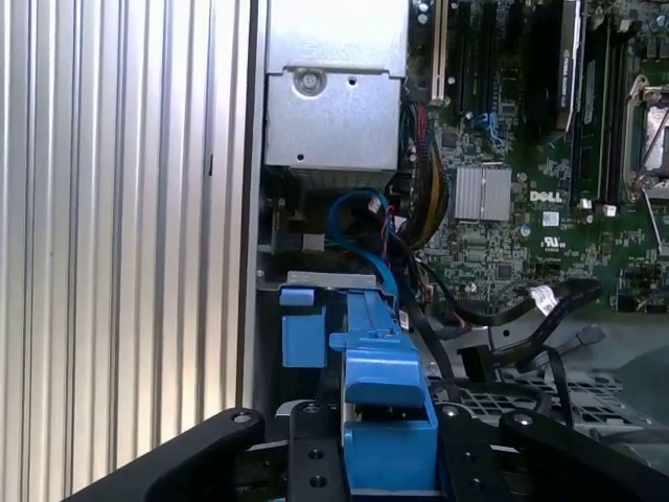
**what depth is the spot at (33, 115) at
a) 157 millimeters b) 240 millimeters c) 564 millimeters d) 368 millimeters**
d)

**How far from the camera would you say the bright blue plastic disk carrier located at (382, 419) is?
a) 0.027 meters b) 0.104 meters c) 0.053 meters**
b)

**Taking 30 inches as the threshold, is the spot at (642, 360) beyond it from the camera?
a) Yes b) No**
b)

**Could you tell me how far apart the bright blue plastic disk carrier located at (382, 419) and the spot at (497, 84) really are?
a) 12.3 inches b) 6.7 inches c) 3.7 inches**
a)

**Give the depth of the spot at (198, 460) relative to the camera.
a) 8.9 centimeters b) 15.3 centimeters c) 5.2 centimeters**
a)

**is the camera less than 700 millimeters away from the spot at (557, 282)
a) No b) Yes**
b)

